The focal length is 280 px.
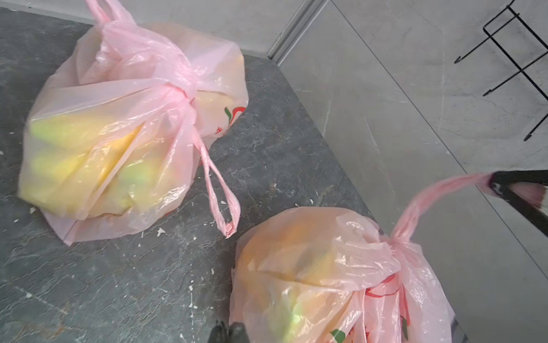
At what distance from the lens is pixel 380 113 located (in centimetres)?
71.2

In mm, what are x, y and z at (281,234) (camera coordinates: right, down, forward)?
(6, 64, 309)

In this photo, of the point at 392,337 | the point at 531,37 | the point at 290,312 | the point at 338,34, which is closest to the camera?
the point at 290,312

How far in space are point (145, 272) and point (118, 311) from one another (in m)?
0.045

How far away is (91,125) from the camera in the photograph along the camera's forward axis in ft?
0.694

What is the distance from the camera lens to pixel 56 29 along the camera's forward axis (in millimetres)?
370

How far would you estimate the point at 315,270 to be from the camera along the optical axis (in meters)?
0.265

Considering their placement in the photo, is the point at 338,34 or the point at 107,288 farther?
the point at 338,34

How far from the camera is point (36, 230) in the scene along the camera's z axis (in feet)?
0.776

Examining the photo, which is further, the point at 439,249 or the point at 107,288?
the point at 439,249

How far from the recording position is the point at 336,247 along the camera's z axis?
27.7cm

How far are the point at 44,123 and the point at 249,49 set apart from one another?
0.613m

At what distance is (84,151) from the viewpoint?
0.212 m

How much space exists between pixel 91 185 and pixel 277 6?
630 millimetres

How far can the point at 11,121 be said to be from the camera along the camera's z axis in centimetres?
26.9

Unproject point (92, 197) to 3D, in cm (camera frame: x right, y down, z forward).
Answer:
(-15.9, 2.1, 22.0)

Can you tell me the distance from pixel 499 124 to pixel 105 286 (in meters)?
0.691

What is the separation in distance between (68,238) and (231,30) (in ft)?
1.885

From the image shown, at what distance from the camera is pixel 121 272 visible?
269 mm

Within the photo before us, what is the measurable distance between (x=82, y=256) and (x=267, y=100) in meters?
0.496

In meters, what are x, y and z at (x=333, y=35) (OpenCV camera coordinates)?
(0.139, -0.316, 0.753)

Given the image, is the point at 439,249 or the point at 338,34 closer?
the point at 439,249

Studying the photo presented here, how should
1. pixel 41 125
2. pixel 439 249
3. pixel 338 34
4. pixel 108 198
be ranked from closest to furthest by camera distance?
pixel 41 125 → pixel 108 198 → pixel 439 249 → pixel 338 34
